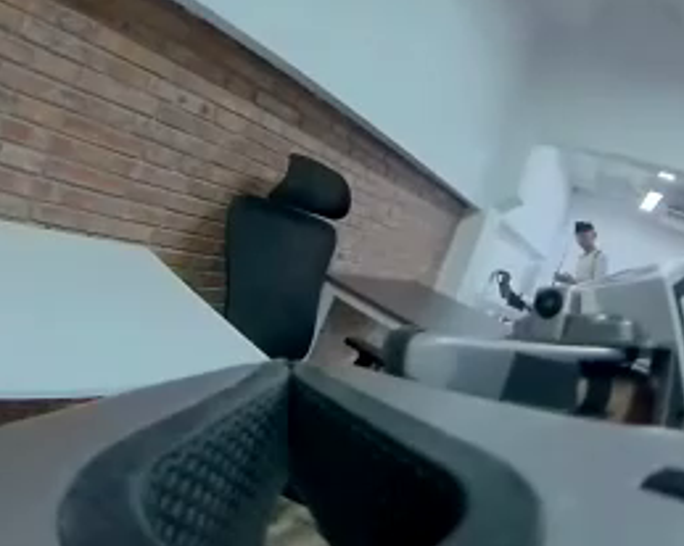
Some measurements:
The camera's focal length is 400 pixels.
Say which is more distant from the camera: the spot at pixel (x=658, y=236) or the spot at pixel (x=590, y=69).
The spot at pixel (x=658, y=236).

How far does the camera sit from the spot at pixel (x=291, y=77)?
About 127.3 cm.

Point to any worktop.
(x=25, y=315)

